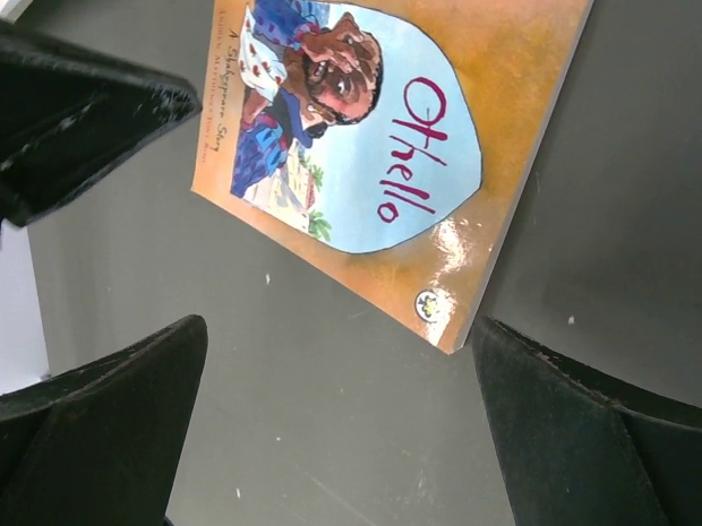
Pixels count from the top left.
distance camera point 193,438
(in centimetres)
Approximately 37 cm.

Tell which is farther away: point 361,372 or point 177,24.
Point 177,24 is the farther one.

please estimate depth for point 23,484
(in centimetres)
Its depth is about 6 cm.

